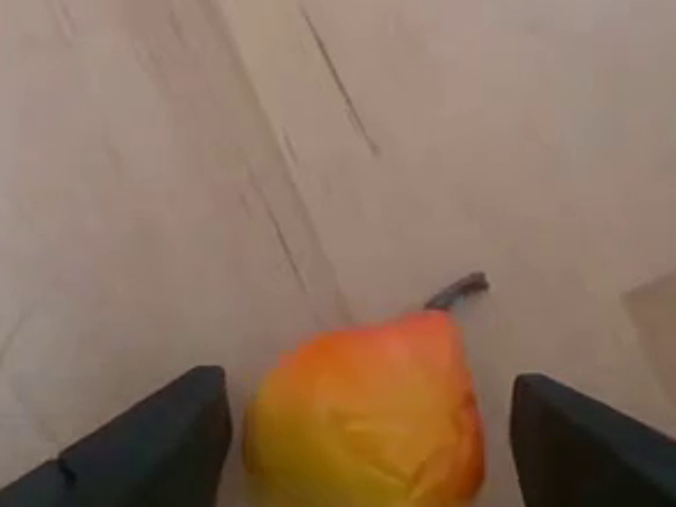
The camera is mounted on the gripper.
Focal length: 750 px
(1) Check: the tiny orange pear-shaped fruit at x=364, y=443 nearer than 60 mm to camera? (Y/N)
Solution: N
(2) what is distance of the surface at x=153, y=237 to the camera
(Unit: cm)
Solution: 10.8
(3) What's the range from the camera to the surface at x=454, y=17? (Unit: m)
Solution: 0.130
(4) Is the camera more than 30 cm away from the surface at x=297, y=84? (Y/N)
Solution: N
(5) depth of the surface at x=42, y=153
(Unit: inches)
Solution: 4.2
